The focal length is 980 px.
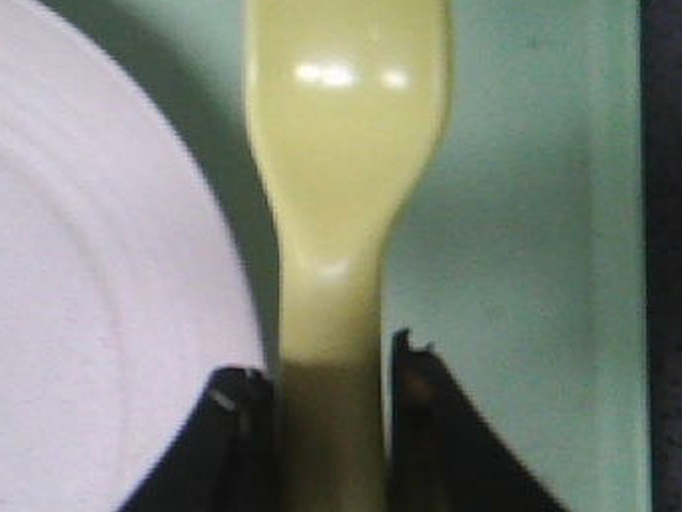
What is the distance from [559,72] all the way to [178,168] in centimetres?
9.3

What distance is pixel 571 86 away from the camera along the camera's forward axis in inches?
9.10

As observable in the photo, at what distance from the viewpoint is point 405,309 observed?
0.773ft

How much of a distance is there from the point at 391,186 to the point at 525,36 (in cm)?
13.3

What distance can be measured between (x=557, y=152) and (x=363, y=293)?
13.3 cm

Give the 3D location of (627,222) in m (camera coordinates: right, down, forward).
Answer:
(0.066, -0.008, 0.230)

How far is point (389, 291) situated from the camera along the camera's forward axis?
23.6 cm

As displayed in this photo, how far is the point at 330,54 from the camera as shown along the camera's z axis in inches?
4.40

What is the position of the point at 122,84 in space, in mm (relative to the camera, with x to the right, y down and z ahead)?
(-47, -37, 207)

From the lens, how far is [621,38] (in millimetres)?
229

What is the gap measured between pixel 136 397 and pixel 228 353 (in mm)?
31

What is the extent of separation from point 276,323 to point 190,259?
0.095 ft

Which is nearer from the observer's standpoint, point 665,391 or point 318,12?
point 318,12

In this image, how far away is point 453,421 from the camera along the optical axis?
0.320ft

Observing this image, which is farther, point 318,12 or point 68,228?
point 68,228

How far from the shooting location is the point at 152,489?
0.286 feet

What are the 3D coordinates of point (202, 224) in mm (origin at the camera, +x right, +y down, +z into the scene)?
(-30, -7, 213)

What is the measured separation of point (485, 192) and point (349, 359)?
0.425 feet

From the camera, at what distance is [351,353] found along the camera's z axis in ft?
0.365

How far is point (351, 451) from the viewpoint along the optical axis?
4.35 inches
